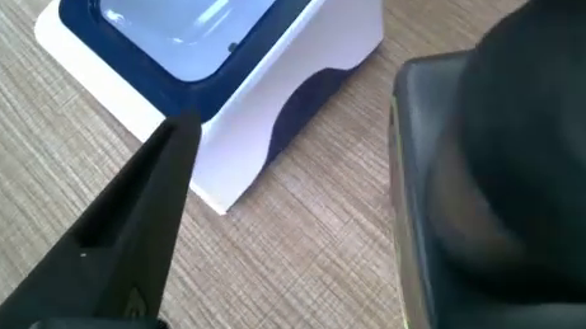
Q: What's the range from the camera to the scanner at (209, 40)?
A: 139 millimetres
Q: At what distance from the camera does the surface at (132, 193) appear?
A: 95 millimetres
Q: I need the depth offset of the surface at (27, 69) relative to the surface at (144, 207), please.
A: 141 millimetres
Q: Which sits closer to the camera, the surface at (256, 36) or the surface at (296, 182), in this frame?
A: the surface at (256, 36)
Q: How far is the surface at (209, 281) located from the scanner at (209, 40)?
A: 97 millimetres
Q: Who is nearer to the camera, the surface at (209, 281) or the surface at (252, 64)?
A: the surface at (252, 64)
